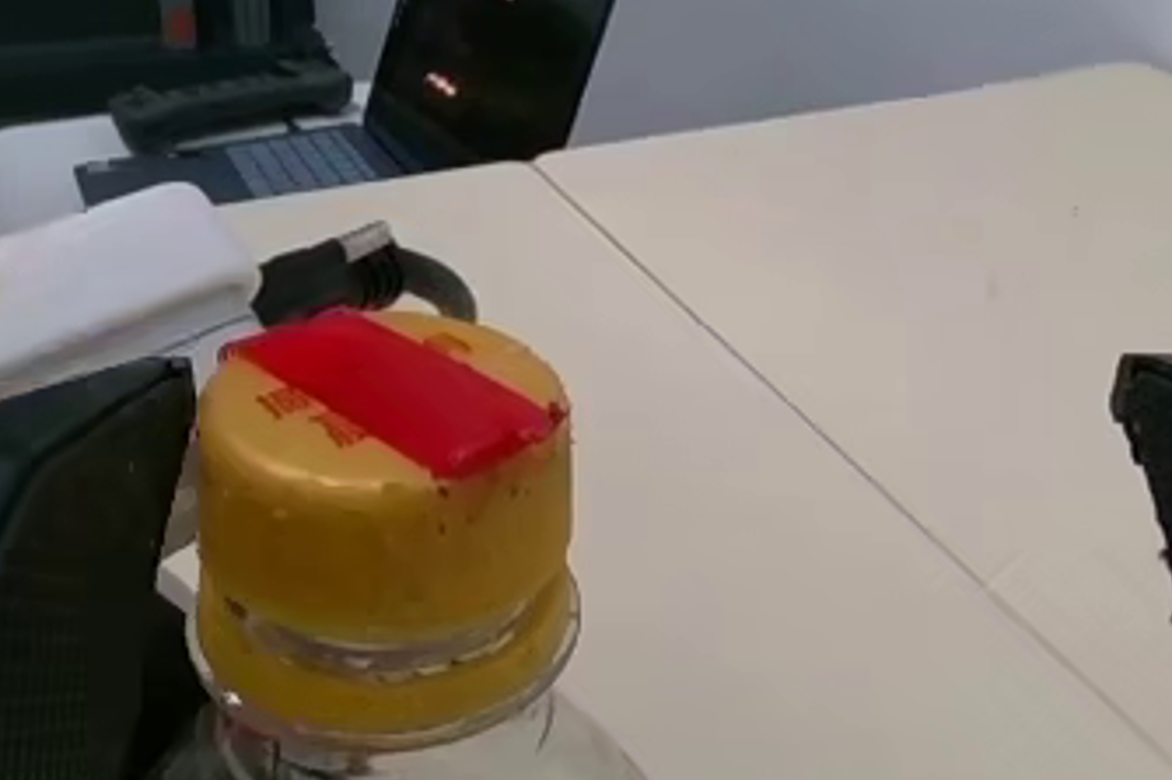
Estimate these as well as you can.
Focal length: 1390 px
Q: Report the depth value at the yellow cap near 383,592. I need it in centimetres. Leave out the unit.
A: 9.2
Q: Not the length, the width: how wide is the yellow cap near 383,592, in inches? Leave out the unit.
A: 1.0
